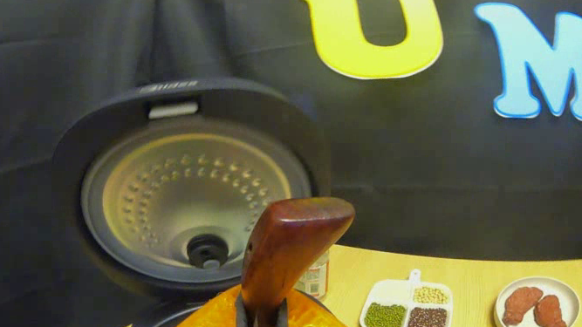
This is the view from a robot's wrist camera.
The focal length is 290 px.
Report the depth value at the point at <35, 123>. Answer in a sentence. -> It's 48.3cm away.
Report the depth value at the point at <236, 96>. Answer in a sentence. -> It's 14.6cm away.
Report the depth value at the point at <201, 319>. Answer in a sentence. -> It's 9.5cm away.
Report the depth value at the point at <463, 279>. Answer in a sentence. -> It's 46.0cm away.
